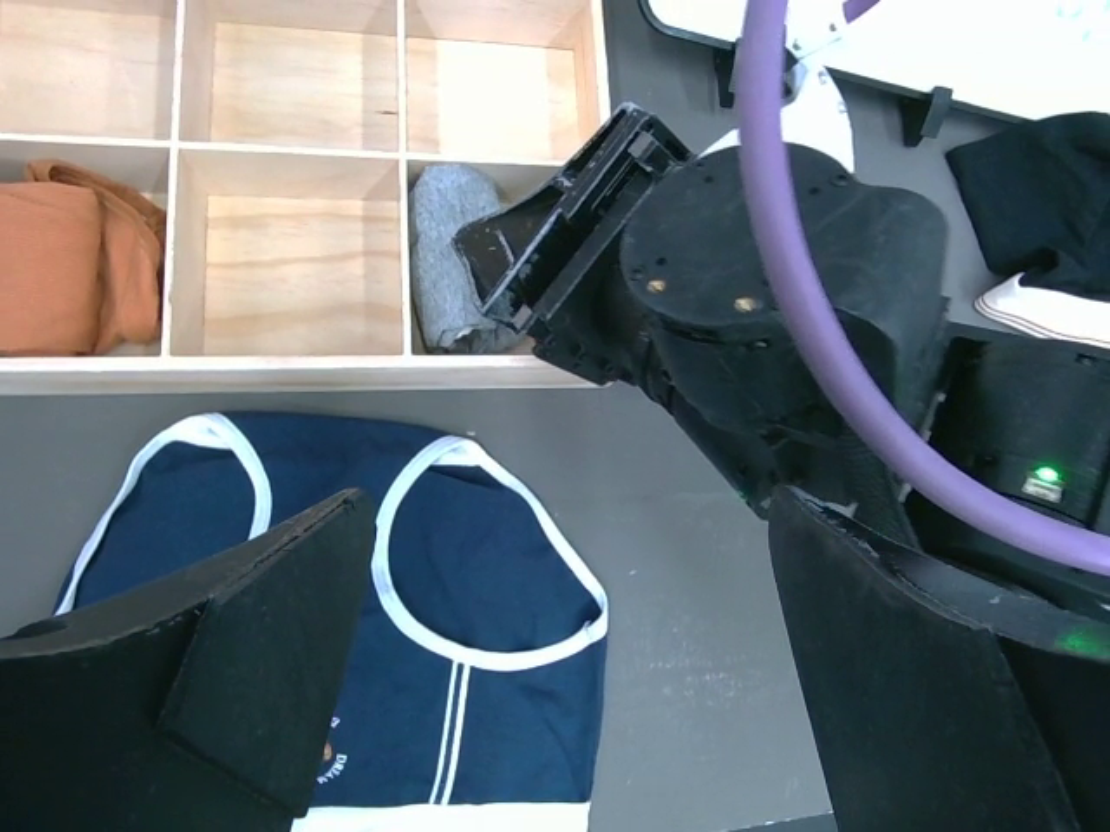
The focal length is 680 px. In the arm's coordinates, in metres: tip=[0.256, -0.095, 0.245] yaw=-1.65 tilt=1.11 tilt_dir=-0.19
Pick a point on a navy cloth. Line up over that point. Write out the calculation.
Navy cloth: at (479, 572)
Spot straight below the gripper: (486, 547)
Gap right in the image ~ -0.003 m
Gap up in the image ~ -0.013 m
Image right, in the arm's axes = (cos(yaw), sin(yaw)) = (cos(-1.65), sin(-1.65)) = (-0.079, -0.997)
Image up, in the arm's axes = (-sin(yaw), cos(yaw)) = (0.997, -0.079)
Move = gap right * image right + gap up * image up = -0.003 * (-0.079, -0.997) + (-0.013) * (0.997, -0.079) = (-0.013, 0.004) m
Target = tip + move = (0.256, -0.095) + (-0.013, 0.004) = (0.243, -0.091) m
Length of the move = sqrt((-0.013)**2 + 0.004**2) = 0.014 m
Lined up to begin with (within 0.02 m)? 0.014 < 0.02, so yes
